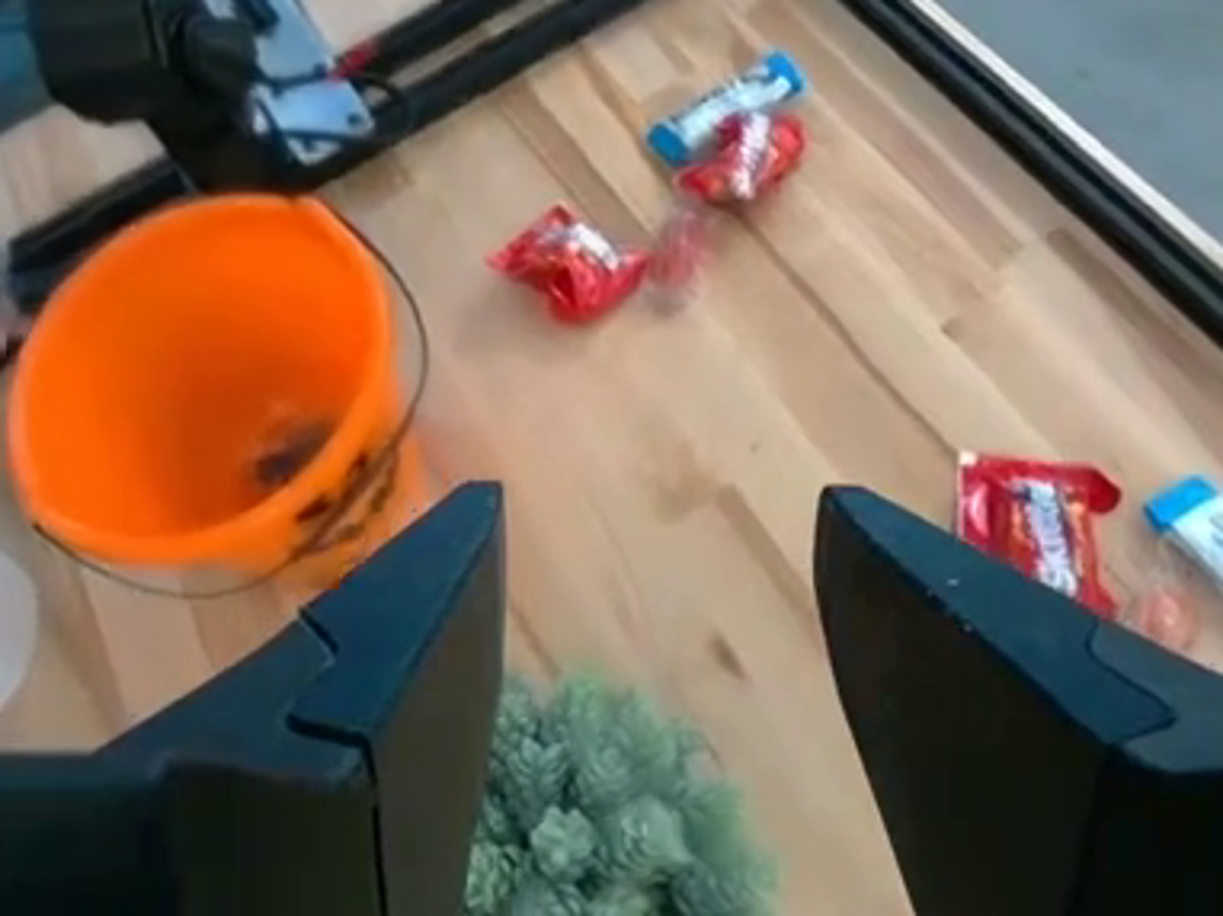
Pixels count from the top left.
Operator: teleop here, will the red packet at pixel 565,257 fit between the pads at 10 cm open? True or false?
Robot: True
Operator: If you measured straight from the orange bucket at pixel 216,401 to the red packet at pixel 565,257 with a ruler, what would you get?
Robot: About 19.0 cm
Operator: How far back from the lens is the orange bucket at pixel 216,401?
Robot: About 51.9 cm
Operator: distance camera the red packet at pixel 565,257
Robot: About 54.6 cm
